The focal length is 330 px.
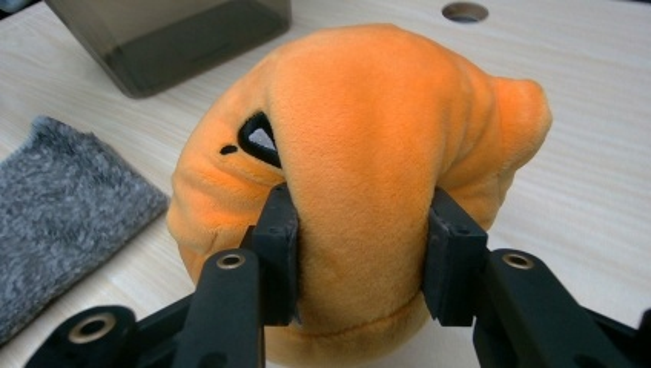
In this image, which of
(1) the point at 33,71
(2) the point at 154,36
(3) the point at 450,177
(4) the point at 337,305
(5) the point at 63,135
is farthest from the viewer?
(1) the point at 33,71

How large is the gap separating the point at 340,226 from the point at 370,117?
0.086 feet

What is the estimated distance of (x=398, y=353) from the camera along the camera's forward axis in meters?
0.174

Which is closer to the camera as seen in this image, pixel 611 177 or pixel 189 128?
pixel 611 177

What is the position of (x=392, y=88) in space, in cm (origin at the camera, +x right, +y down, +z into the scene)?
(1.6, -2.3, 8.0)

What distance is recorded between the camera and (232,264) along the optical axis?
0.069 meters

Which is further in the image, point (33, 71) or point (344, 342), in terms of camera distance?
point (33, 71)

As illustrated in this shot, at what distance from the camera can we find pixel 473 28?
350mm

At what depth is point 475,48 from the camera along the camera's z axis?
0.328 meters

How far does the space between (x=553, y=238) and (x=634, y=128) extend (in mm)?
130

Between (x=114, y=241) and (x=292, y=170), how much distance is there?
18.9 cm

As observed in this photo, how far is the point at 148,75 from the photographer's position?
0.310m

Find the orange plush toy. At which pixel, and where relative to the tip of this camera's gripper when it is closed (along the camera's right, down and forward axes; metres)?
[369,177], offset (0.001, -0.008, -0.035)

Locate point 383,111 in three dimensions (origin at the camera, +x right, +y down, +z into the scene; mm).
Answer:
(14, -17, 79)

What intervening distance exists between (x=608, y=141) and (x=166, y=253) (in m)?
0.325

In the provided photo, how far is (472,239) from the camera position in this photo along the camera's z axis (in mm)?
69

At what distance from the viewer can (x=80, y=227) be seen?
21.2 centimetres

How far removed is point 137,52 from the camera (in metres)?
0.291
